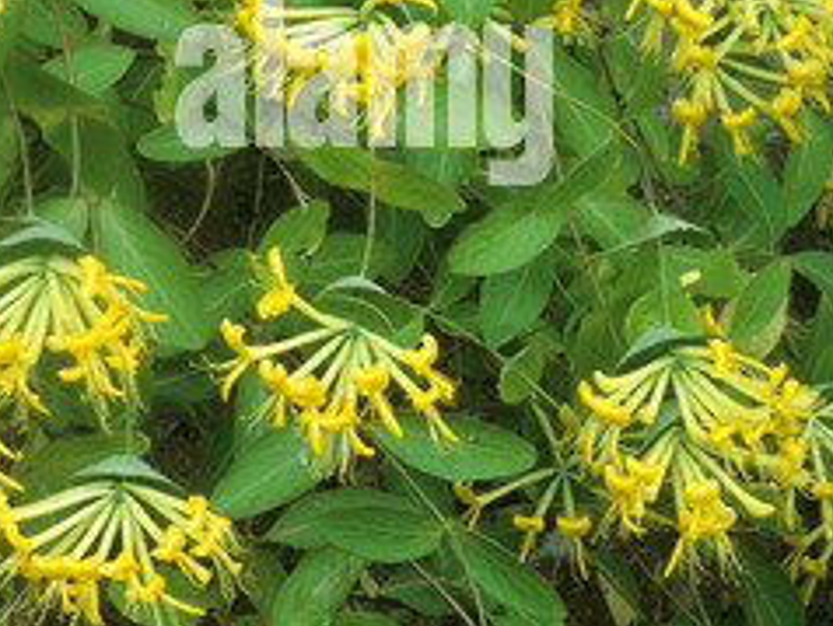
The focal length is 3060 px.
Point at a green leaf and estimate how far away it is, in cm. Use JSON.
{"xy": [379, 180], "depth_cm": 152.8}
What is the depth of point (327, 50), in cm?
142.2
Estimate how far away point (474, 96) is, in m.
1.53
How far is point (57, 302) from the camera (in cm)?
139.8
